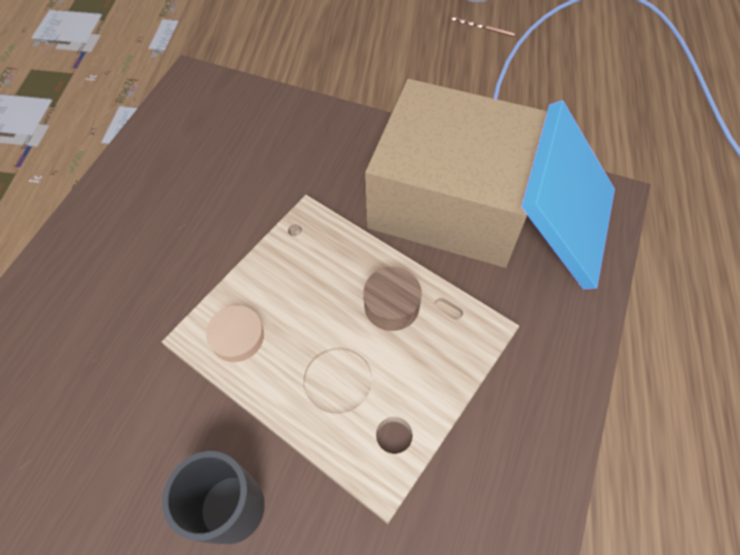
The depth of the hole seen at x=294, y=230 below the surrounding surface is 1.0 centimeters.
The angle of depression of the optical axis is 61 deg.
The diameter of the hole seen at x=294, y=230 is 0.9 centimeters.
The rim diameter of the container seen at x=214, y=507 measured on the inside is 3.1 centimeters.
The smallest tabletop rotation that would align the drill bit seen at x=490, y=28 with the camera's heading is 64 deg.
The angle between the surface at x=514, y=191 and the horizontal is 0 deg.
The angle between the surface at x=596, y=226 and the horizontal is 50 deg.
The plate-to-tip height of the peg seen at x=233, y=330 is 0.9 centimeters.
